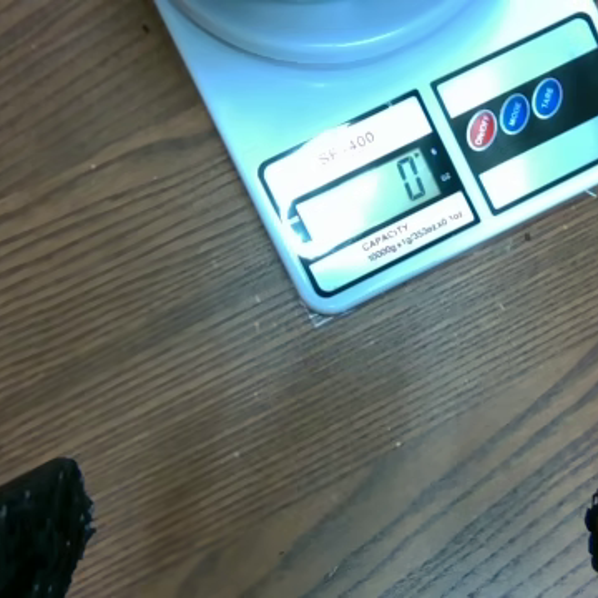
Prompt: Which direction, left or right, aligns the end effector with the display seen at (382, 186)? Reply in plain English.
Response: Relative to my fingers, the display seen at (382, 186) is on my right.

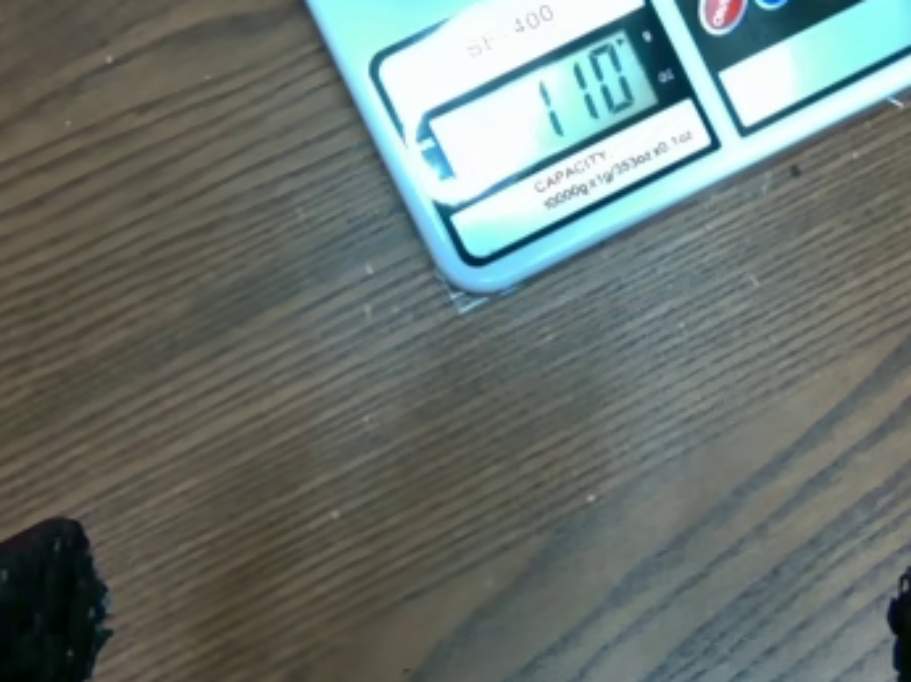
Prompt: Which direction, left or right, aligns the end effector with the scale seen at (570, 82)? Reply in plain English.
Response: Relative to my fingers, the scale seen at (570, 82) is on my right.

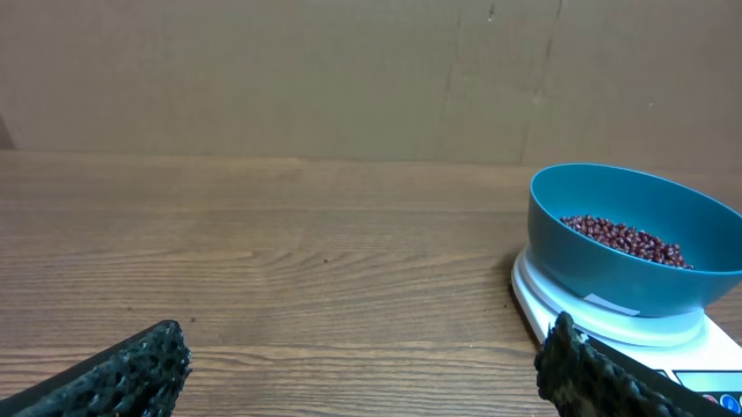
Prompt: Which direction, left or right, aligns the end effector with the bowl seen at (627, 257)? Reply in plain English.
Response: Relative to my fingers, the bowl seen at (627, 257) is on my right.

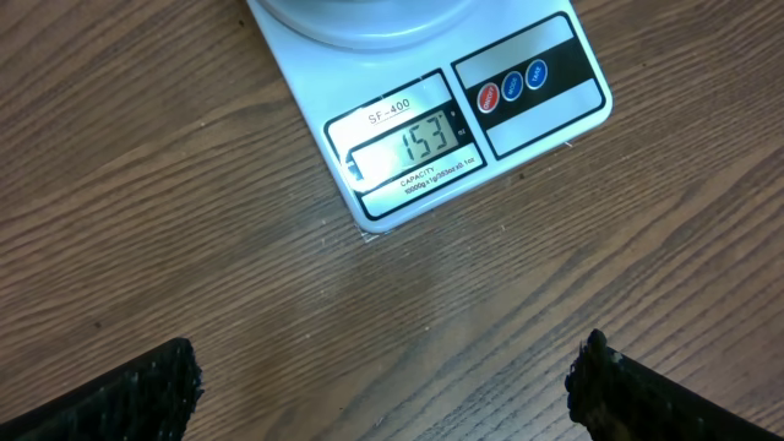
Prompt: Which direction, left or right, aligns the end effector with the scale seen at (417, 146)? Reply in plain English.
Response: Relative to my fingers, the scale seen at (417, 146) is on my right.

